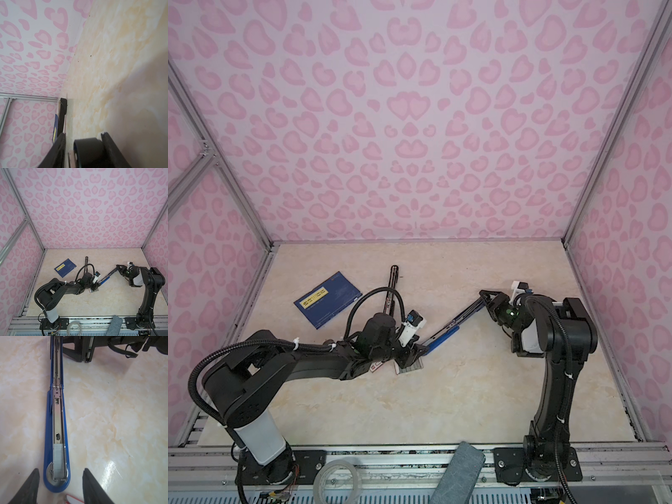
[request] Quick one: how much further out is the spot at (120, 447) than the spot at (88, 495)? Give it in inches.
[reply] About 4.0 inches
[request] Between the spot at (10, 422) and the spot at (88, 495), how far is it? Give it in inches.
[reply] About 5.5 inches
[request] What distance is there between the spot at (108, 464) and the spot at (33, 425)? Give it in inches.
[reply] About 5.2 inches
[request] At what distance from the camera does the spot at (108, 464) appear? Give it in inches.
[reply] About 6.3 inches
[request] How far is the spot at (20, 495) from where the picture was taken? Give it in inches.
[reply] About 2.1 inches
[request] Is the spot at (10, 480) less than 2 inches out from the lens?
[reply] No
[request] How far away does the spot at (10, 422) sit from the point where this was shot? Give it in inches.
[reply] About 5.0 inches
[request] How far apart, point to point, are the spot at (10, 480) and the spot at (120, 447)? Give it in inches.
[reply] About 6.9 inches
